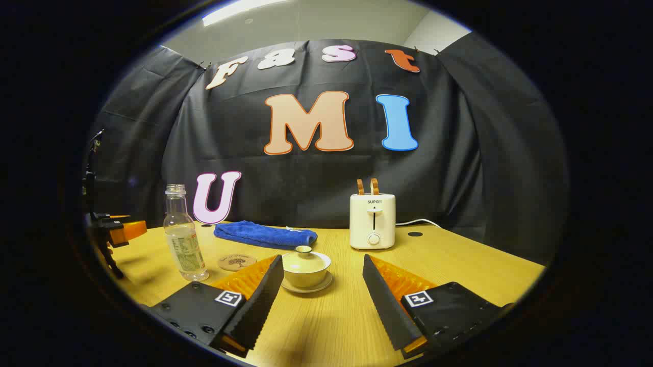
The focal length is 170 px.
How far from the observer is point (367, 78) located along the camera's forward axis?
641mm

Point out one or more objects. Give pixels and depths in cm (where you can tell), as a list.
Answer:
- lidded teacup (305, 268): 22.7 cm
- water bottle (181, 239)
- coaster (237, 262): 31.7 cm
- toaster (373, 220): 43.4 cm
- towel (266, 235): 48.1 cm

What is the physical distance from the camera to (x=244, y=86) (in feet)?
2.226

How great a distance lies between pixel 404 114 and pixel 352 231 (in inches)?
25.15

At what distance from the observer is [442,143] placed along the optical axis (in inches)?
24.31

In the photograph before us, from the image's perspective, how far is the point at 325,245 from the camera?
0.500 metres

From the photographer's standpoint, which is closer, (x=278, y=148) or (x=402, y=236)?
(x=402, y=236)

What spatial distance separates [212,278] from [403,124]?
908 mm

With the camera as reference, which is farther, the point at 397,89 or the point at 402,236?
the point at 397,89

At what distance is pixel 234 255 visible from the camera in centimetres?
35.7

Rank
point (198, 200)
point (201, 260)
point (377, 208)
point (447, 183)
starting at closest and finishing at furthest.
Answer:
point (201, 260), point (377, 208), point (447, 183), point (198, 200)

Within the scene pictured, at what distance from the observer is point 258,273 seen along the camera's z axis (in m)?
0.103

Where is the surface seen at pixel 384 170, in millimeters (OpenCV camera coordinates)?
(254, -86, 689)

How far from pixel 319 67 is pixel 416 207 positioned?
956 mm

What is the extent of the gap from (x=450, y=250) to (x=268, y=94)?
1.044 meters

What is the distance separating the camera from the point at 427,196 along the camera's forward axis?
0.652 m

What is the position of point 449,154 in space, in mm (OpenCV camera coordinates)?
(598, -182, 621)

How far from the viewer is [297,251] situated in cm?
25.5
